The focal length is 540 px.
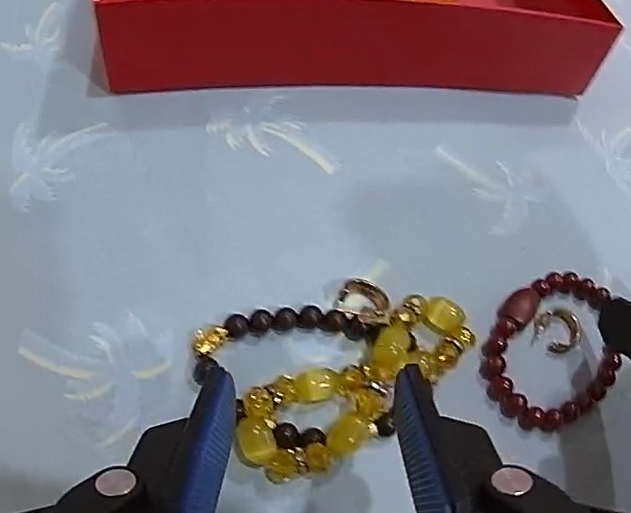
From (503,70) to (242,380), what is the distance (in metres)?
0.184

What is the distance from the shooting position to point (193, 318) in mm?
173

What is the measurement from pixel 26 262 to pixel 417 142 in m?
0.163

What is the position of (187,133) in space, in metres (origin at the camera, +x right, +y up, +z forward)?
(-0.051, 0.050, 0.210)

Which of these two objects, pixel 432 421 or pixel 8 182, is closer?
pixel 432 421

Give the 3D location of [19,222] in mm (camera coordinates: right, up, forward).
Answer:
(-110, 12, 180)

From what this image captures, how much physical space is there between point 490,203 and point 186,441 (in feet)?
0.537

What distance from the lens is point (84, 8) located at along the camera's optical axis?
0.807 feet

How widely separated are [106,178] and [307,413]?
0.376 feet

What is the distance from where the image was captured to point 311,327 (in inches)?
6.96

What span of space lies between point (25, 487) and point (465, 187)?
195mm

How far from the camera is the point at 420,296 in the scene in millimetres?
182

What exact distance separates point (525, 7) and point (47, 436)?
332 mm

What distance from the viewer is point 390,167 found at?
0.215m

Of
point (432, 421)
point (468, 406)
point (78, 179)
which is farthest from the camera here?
point (78, 179)

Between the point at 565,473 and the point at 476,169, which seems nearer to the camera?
the point at 565,473

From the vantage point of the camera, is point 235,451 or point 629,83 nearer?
point 235,451

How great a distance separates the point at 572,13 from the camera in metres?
0.251

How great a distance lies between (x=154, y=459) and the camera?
88 millimetres

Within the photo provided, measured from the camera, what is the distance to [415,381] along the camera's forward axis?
0.376 feet

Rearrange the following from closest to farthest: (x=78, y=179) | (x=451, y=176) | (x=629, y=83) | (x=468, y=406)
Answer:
(x=468, y=406) < (x=78, y=179) < (x=451, y=176) < (x=629, y=83)

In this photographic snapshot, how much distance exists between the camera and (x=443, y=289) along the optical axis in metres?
0.190

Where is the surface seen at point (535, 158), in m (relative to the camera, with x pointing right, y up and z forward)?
(0.101, 0.044, 0.230)
